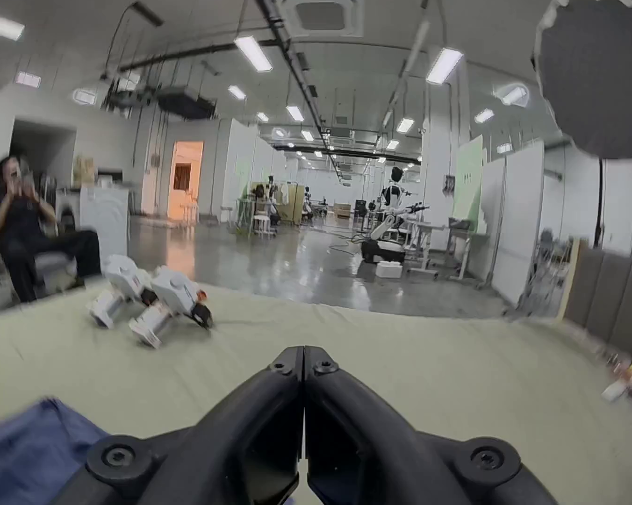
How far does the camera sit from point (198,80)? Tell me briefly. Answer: Approximately 5.58 m.
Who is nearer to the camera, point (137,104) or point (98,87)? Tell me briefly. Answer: point (98,87)
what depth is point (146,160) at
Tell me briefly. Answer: 5.88 m from the camera.
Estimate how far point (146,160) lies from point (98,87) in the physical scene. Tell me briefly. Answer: Somewhere around 2.54 m.
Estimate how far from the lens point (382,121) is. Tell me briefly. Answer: 7.23 m from the camera.
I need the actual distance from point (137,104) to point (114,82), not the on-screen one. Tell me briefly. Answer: roughly 1.02 m
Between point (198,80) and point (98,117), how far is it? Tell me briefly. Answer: Close to 2.90 m.
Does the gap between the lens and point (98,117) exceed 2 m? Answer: yes
